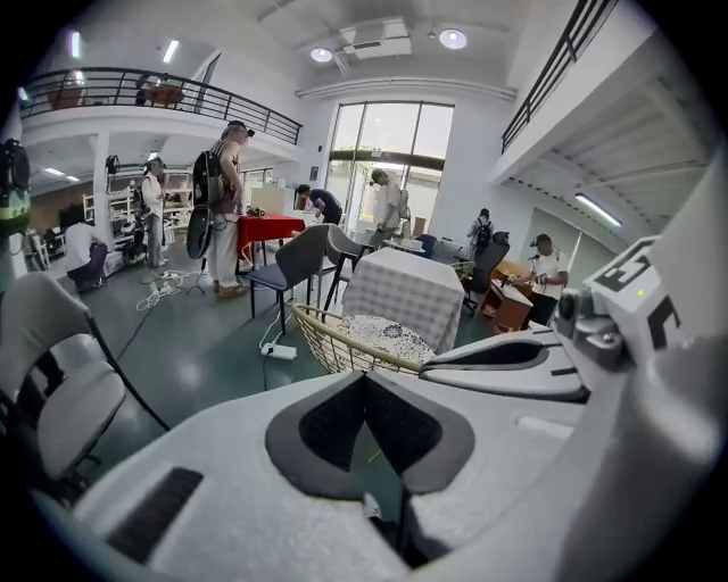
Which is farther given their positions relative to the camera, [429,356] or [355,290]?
[355,290]

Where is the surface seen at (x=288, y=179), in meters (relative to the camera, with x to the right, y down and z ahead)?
(-2.461, -3.507, 4.768)

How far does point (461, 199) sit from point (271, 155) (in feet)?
17.426

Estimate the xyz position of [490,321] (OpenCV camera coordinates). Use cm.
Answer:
(164.4, 44.4, 192.9)

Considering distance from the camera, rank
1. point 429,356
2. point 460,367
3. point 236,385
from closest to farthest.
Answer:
point 460,367 < point 429,356 < point 236,385

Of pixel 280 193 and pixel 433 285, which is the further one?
pixel 280 193

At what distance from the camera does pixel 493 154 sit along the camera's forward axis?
9.562 feet

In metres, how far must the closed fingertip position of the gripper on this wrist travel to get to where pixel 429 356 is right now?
0.569

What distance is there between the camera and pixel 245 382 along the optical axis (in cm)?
78.0

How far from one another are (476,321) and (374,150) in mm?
4883

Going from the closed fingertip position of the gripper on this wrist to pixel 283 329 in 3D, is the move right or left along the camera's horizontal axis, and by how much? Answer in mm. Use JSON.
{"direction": "left", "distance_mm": 605}

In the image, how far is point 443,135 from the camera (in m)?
3.329

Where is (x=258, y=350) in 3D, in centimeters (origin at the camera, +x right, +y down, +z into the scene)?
(-70.8, 42.7, 101.0)

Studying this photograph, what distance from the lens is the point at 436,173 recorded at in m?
3.831

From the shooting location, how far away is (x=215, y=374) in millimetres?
746

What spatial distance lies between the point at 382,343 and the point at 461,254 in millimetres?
3744

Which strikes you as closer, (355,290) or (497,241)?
(355,290)

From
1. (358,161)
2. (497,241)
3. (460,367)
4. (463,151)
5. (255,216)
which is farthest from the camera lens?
(358,161)

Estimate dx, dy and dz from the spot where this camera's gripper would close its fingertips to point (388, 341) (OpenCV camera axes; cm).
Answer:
(9.1, 17.3, 58.1)

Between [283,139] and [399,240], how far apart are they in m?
5.008

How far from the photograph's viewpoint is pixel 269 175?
15.979ft

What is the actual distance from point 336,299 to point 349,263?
622 millimetres

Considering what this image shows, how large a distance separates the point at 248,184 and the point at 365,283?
698.1 centimetres

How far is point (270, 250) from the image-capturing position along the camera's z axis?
2801mm

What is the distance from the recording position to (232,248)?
1.306 m

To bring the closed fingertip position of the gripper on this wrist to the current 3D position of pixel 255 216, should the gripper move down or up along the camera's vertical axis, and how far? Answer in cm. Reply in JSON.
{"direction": "up", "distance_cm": 71.7}

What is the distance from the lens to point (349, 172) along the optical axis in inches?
176.00
